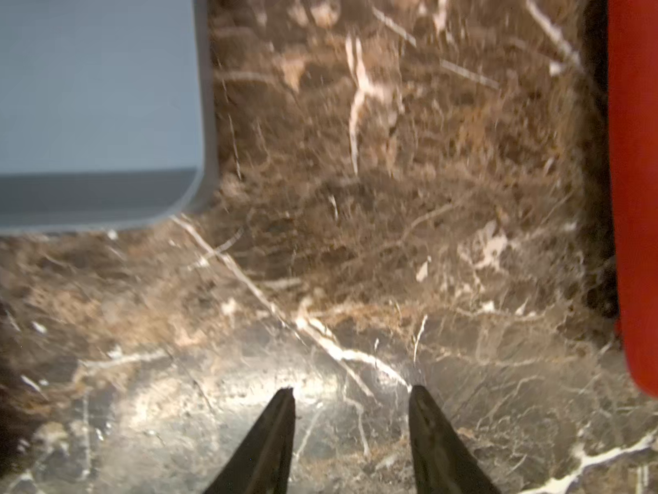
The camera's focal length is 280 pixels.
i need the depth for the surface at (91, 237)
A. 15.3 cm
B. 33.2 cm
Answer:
A.
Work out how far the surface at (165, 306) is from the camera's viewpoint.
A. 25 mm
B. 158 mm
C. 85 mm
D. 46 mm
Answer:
B.
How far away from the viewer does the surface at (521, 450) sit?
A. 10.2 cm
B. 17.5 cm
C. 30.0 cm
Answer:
B.
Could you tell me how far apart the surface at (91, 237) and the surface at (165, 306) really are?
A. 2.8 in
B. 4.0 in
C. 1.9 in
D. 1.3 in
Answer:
C.
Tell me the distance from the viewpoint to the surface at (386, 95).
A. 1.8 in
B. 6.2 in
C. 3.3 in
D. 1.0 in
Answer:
B.
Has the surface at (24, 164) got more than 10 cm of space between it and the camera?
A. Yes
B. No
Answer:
A.
